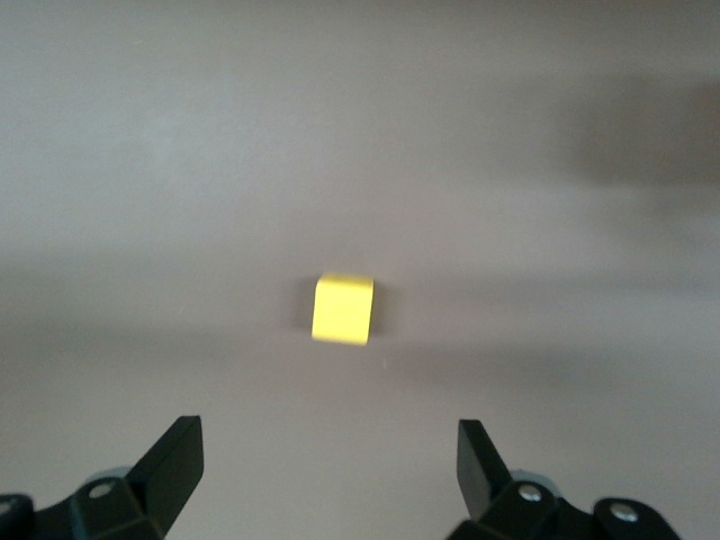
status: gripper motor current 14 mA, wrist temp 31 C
From where this photo was taken, how far away is the yellow block at (343, 309)? Tell me briefly.
0.383 m from the camera.
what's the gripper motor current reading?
The gripper motor current is 14 mA.
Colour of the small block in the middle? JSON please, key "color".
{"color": "yellow"}
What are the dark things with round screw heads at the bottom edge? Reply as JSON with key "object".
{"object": "gripper fingers"}
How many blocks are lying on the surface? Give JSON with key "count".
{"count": 1}
